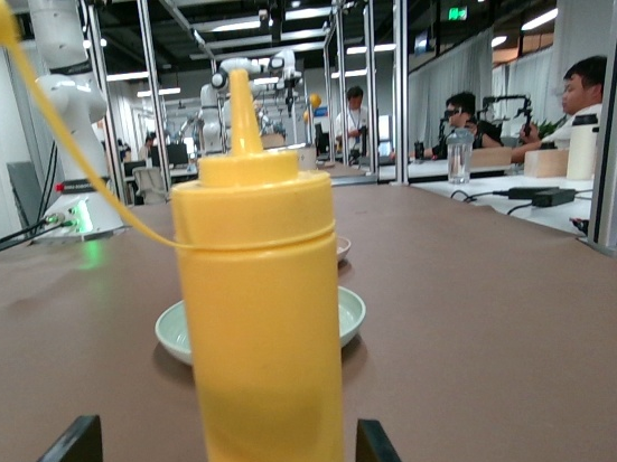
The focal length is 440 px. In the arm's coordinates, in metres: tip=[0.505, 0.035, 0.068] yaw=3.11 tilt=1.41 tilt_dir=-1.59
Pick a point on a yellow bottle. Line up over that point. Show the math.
Yellow bottle: pixel (260, 290)
Spot straight below the gripper: (232, 427)
Error right in the picture ≈ 0.016 m
Error up in the picture ≈ -0.003 m
Picture right, in the arm's axes = (cos(yaw), sin(yaw)) = (cos(3.11), sin(3.11)) = (-1.000, 0.032)
Picture up, in the arm's axes = (-sin(yaw), cos(yaw)) = (-0.032, -1.000)
Move = error right · picture right + error up · picture up = 0.016 · (-1.000, 0.032) + (-0.003) · (-0.032, -1.000) = (-0.016, 0.004) m
Target = tip + move = (0.505, 0.035) + (-0.016, 0.004) = (0.489, 0.039) m
Distance to move = √((-0.016)² + 0.004²) = 0.016 m
Already lined up (within 0.02 m)? 0.016 < 0.02, so yes
